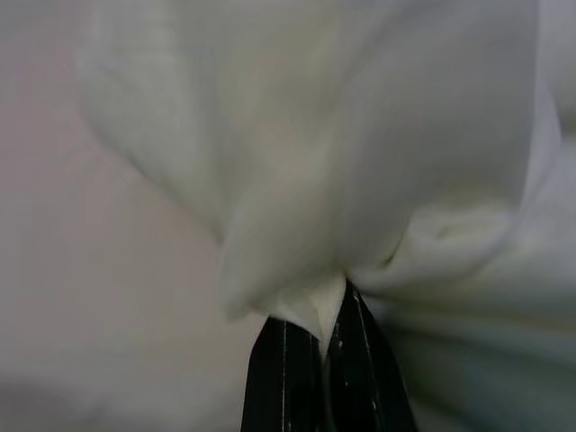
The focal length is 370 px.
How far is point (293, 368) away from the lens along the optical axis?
7.0 cm

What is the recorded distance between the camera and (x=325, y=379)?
7.5cm

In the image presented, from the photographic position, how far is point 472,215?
2.82 inches

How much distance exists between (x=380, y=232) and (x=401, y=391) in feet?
0.098

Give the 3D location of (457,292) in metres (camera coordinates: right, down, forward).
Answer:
(0.034, 0.015, 0.073)

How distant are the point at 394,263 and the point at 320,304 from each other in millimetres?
18

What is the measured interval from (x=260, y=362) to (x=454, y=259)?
1.69 inches

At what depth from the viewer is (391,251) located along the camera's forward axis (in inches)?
2.98

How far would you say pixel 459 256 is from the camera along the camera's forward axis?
7.0cm

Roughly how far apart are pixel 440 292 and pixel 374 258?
1.5 centimetres

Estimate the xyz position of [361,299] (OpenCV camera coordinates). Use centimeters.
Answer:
(1.5, 1.7, 7.6)

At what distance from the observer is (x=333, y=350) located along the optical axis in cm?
7.4

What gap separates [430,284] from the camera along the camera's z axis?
0.073m

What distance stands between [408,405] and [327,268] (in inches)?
1.14

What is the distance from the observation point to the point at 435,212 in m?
0.073

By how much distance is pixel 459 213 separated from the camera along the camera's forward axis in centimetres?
7.2

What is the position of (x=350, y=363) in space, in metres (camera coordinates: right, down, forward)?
(0.012, 0.029, 0.071)
